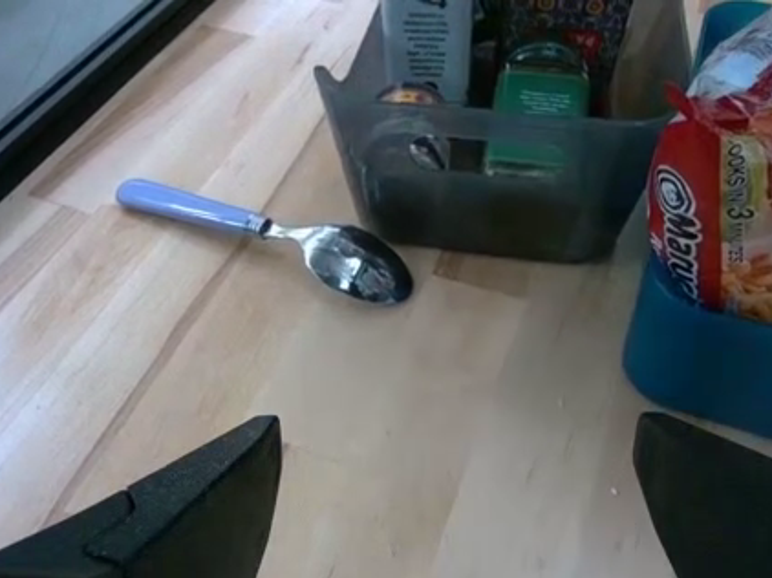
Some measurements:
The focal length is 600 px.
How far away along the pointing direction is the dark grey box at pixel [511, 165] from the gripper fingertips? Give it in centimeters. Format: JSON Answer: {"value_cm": 14}
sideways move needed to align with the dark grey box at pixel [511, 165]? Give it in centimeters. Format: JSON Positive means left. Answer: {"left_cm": -3}
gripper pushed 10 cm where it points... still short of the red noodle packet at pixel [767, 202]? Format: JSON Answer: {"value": false}
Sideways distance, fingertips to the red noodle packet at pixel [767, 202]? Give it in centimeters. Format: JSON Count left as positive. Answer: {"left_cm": -8}
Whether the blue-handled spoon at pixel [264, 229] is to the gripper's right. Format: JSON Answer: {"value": false}
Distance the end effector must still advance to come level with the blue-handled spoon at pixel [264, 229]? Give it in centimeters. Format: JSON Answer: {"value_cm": 18}
